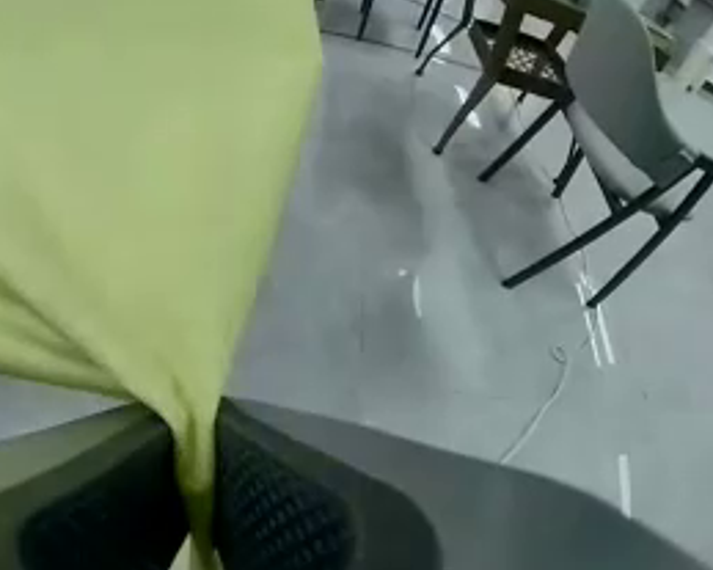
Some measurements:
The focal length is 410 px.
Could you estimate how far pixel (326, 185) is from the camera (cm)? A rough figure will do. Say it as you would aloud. One hundred sixty-two centimetres
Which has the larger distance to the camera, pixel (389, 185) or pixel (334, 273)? Pixel (389, 185)
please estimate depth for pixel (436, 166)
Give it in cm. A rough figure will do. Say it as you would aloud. One hundred eighty-nine centimetres
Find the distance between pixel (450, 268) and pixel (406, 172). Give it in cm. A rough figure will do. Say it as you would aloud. Forty-six centimetres
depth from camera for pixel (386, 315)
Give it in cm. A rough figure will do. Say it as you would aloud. One hundred forty-four centimetres
